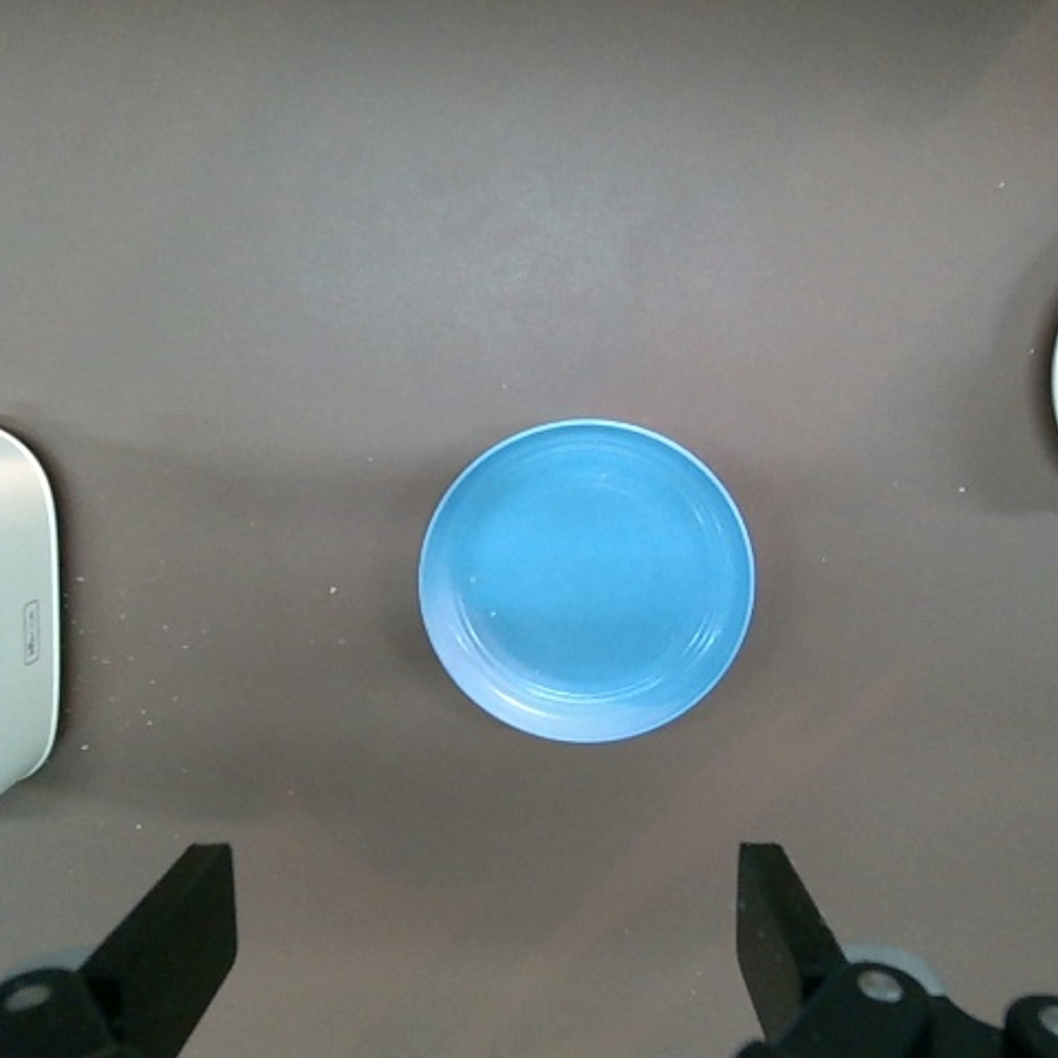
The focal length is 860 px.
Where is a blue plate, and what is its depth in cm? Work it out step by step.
Pixel: (587, 571)
Edge pixels: (419, 581), (752, 581)
Apparent span = 752 - 419 = 333 px
True span: about 19.8 cm
Depth = focal length * true span / apparent span = 860 * 19.8 / 333 = 51.1 cm
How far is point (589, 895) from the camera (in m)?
0.577
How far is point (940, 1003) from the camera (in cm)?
10.2
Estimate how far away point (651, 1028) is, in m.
0.600
